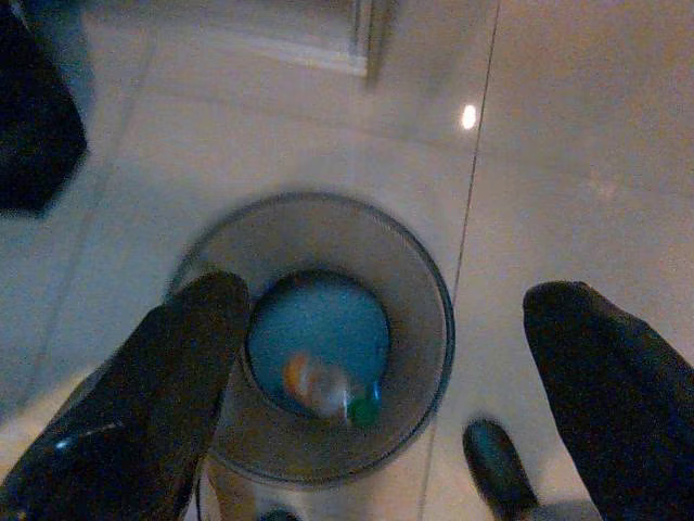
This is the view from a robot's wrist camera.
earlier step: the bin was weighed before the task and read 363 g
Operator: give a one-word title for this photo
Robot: bin
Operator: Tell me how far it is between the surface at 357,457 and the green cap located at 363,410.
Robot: 14.6 centimeters
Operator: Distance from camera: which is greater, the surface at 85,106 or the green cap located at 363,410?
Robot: the surface at 85,106
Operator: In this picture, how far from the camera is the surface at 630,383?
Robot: 6.8 centimeters
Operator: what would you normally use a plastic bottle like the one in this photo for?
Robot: it's normally used for holding drinks or other liquids.
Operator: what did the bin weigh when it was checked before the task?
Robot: it weighed 363 g.
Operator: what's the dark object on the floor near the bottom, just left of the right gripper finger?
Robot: a dark shoe
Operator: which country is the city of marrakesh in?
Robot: marrakesh is in morocco.
